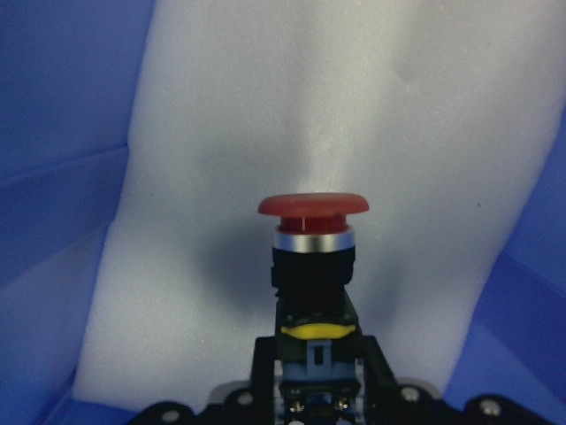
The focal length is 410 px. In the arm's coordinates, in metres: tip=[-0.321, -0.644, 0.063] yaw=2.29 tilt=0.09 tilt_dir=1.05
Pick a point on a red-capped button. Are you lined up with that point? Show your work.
Red-capped button: at (305, 212)
Going straight down, the gripper lands at: (316, 363)
Error right in the picture ≈ -0.005 m
Error up in the picture ≈ 0.061 m
Picture right, in the arm's axes = (cos(yaw), sin(yaw)) = (cos(2.29), sin(2.29)) = (-0.659, 0.752)
Picture up, in the arm's axes = (-sin(yaw), cos(yaw)) = (-0.752, -0.659)
Move = error right × picture right + error up × picture up = -0.005 × (-0.659, 0.752) + 0.061 × (-0.752, -0.659) = (-0.043, -0.044) m
Goal = tip + move = (-0.321, -0.644) + (-0.043, -0.044) = (-0.364, -0.688) m
Length of the move = √((-0.043)² + (-0.044)²) = 0.062 m
Lined up (within 0.02 m)? 0.062 ≥ 0.02, so no
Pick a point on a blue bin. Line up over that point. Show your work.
Blue bin: at (72, 53)
Going straight down, the gripper lands at: (316, 363)
Error right in the picture ≈ -0.071 m
Error up in the picture ≈ 0.112 m
Picture right, in the arm's axes = (cos(yaw), sin(yaw)) = (cos(2.29), sin(2.29)) = (-0.659, 0.752)
Picture up, in the arm's axes = (-sin(yaw), cos(yaw)) = (-0.752, -0.659)
Move = error right × picture right + error up × picture up = -0.071 × (-0.659, 0.752) + 0.112 × (-0.752, -0.659) = (-0.037, -0.127) m
Goal = tip + move = (-0.321, -0.644) + (-0.037, -0.127) = (-0.358, -0.771) m
Length of the move = √((-0.037)² + (-0.127)²) = 0.132 m
Lined up already (within 0.02 m)? 0.132 ≥ 0.02, so no
